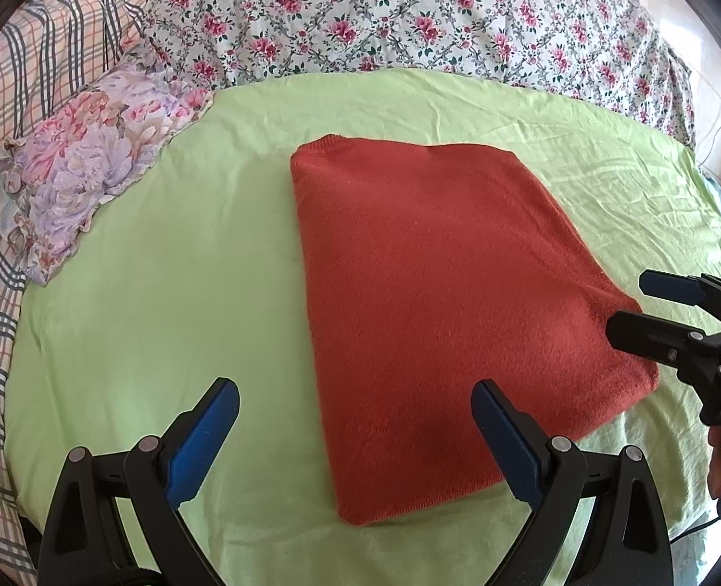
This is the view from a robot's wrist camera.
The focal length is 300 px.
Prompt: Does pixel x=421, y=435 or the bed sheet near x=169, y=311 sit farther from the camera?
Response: Farther: the bed sheet near x=169, y=311

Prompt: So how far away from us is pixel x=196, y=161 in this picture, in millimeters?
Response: Estimated at 347 millimeters.

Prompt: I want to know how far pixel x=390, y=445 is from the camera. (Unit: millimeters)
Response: Estimated at 131 millimeters.

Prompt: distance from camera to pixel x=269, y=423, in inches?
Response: Pixel x=269, y=423 sits about 6.4 inches away.

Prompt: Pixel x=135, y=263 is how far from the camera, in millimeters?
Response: About 252 millimeters from the camera.

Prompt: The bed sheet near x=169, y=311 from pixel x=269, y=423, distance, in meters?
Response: I get 0.135 meters.

